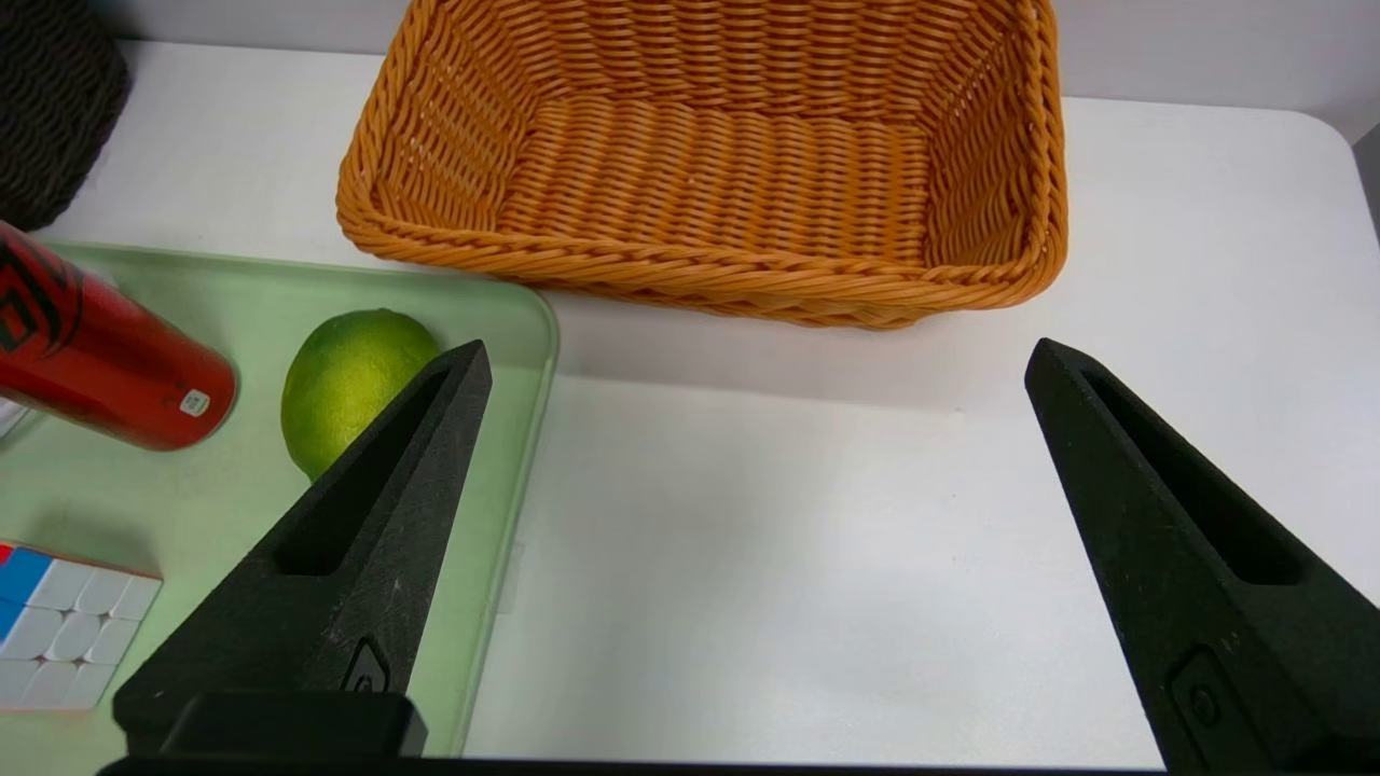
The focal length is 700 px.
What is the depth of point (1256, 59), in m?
0.37
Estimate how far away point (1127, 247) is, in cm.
36.3
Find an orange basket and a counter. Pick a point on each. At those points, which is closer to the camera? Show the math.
Orange basket: at (712, 260), depth ≈ 26.8 cm
Counter: at (819, 603), depth ≈ 29.8 cm
Depths: 26.8 < 29.8
Closer: orange basket
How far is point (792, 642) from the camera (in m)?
0.29
